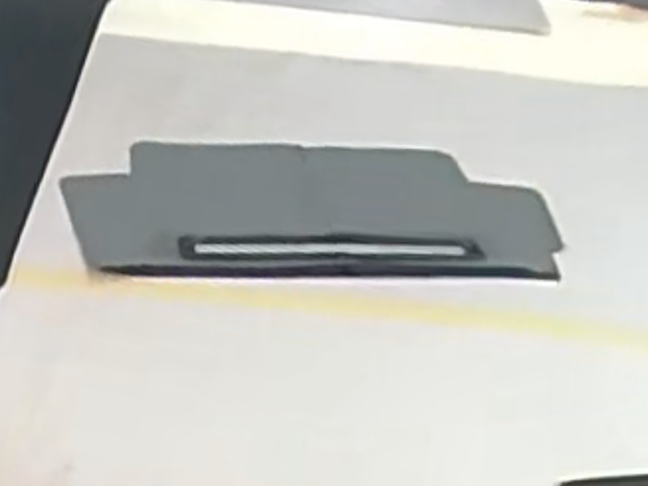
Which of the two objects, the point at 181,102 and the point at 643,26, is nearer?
the point at 181,102

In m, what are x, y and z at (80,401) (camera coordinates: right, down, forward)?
(-0.107, 0.070, 0.530)

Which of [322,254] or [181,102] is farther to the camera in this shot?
[181,102]

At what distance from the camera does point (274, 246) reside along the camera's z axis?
668 mm

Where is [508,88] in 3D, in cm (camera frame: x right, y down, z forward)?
(13.6, -11.4, 88.4)

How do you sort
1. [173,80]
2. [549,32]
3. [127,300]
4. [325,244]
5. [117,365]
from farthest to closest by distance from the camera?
[549,32]
[173,80]
[325,244]
[127,300]
[117,365]

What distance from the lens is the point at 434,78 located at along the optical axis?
89.4 cm

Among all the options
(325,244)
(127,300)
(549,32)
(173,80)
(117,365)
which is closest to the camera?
(117,365)

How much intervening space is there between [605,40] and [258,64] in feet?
0.956

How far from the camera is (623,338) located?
640mm

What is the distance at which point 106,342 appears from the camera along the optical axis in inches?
22.74

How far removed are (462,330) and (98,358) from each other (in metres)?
0.189

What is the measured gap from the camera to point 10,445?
50.4cm

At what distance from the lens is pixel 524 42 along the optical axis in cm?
96.7

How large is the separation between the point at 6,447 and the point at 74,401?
1.49 inches

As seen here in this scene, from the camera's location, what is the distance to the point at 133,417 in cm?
52.0

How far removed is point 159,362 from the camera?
563 millimetres

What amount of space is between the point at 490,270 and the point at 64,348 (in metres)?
0.242

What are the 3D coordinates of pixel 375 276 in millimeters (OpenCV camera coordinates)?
(28, 18, 655)

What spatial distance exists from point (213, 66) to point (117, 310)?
30.3cm

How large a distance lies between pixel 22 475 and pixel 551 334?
0.289 meters

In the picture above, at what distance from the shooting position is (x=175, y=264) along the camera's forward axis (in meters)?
0.649

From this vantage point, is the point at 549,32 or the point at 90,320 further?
the point at 549,32
